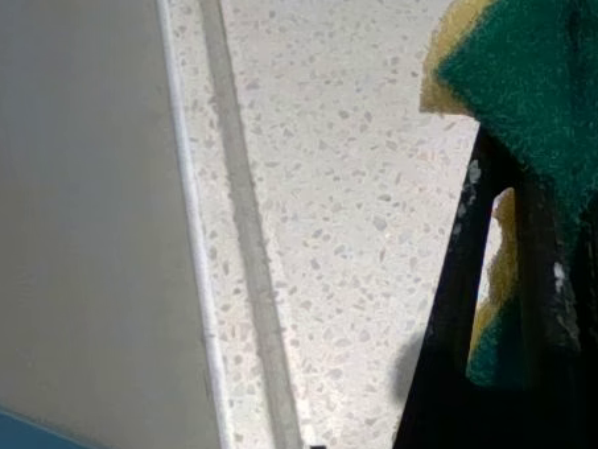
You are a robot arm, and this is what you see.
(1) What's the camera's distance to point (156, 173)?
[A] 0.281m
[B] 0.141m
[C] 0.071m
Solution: [A]
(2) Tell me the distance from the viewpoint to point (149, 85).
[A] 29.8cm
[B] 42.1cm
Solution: [A]
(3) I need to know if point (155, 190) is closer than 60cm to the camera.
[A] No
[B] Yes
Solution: [B]
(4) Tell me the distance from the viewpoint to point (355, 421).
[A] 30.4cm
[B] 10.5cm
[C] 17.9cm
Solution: [A]
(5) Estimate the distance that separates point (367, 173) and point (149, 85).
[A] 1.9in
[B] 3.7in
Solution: [B]
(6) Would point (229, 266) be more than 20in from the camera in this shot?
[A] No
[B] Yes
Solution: [A]
